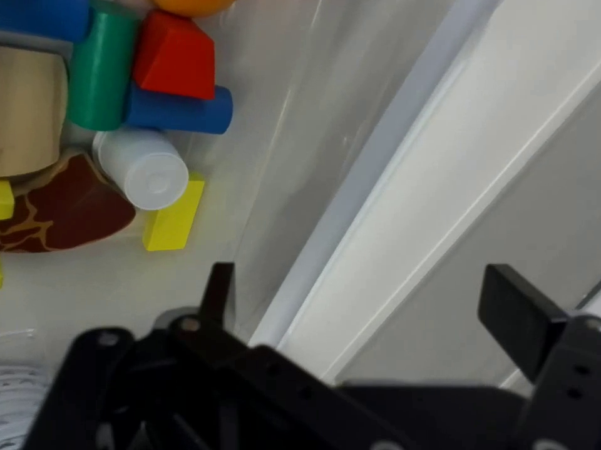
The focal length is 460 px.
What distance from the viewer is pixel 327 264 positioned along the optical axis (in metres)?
0.43

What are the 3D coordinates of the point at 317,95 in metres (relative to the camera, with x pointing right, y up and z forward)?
(0.012, 0.095, 0.341)

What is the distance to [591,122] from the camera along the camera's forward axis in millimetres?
365

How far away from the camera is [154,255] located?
1.144 feet

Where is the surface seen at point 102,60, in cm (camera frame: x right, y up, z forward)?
(-9.6, 8.0, 21.6)

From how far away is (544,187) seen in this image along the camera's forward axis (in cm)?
37.2

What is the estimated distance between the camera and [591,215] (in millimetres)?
349

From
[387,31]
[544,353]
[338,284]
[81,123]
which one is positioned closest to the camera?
[544,353]

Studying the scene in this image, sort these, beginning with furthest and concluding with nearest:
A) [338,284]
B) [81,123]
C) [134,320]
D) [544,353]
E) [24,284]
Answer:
[338,284] → [134,320] → [24,284] → [81,123] → [544,353]

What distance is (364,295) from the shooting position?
0.42 meters

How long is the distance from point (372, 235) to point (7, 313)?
0.29 meters

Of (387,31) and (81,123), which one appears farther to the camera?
(387,31)

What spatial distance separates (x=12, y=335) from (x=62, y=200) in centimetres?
13.7

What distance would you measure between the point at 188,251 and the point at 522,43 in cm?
31.1

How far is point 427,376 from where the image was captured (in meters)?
0.39

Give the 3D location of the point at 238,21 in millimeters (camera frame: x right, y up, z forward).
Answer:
(-37, 122, 274)

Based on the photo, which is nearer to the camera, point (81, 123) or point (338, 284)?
point (81, 123)

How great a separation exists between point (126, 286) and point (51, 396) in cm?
28.2

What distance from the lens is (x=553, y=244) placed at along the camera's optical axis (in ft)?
1.18

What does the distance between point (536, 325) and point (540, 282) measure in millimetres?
254

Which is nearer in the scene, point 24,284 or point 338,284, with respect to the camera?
point 24,284

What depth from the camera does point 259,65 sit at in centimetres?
30.0

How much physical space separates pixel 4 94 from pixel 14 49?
0.076ft
